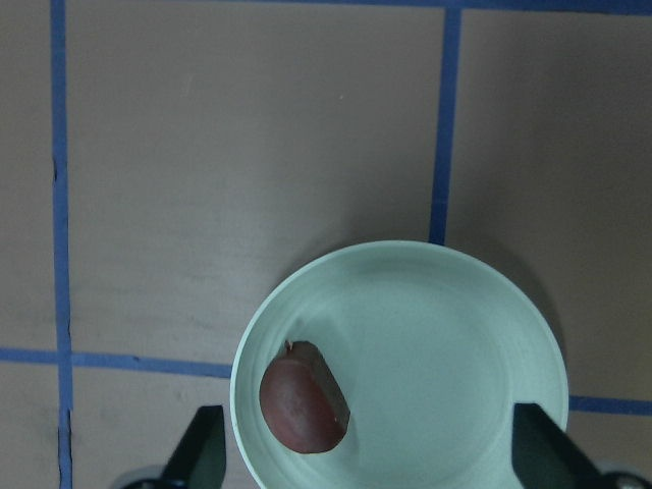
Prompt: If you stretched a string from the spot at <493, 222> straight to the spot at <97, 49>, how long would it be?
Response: around 10.5 in

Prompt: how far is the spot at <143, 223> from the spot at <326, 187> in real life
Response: around 4.7 in

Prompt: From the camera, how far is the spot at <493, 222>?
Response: around 11.3 in

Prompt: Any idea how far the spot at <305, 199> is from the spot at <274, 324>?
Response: around 3.2 in

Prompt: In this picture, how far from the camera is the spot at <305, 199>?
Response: around 11.5 in

